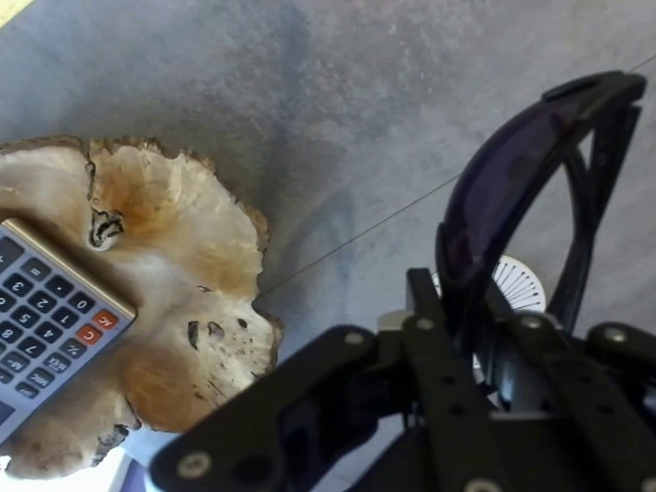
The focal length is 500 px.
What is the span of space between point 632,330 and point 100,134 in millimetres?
314

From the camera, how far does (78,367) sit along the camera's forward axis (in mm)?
357

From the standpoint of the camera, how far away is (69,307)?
0.344 metres

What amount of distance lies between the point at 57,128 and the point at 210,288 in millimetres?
136

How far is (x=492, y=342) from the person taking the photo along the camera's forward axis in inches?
5.36

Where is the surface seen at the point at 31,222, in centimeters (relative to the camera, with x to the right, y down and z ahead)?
(-18.7, -1.5, 33.0)

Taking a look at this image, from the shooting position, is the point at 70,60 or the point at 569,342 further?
the point at 70,60

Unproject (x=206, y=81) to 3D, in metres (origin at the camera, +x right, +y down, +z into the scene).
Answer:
(-0.074, -0.101, 0.313)

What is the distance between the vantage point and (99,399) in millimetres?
374

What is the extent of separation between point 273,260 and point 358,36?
0.542ft

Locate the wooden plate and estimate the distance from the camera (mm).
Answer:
[183,266], 331 mm

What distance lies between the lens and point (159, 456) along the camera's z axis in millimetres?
86

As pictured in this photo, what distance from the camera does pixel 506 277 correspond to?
1.252 feet

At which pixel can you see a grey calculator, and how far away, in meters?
(19, 341), 0.340 meters

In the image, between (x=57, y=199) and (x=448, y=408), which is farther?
(x=57, y=199)

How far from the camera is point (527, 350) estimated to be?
0.366 ft

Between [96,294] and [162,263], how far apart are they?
0.055 meters

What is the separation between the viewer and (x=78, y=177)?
288 millimetres

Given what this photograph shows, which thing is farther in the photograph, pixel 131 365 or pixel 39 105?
pixel 131 365
